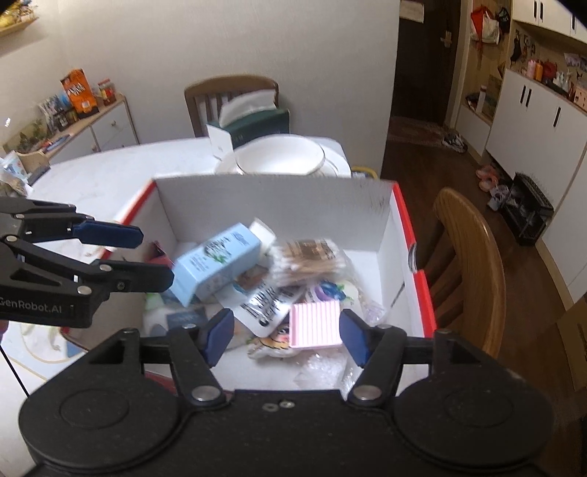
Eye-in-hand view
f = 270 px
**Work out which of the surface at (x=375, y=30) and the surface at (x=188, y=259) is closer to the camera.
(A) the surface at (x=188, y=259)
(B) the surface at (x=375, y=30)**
(A) the surface at (x=188, y=259)

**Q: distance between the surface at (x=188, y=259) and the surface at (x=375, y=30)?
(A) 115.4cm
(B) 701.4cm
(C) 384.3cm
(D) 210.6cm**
(A) 115.4cm

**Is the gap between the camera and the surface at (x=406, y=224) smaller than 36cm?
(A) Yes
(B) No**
(A) Yes

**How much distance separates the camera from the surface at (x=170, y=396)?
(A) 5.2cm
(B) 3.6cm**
(A) 5.2cm

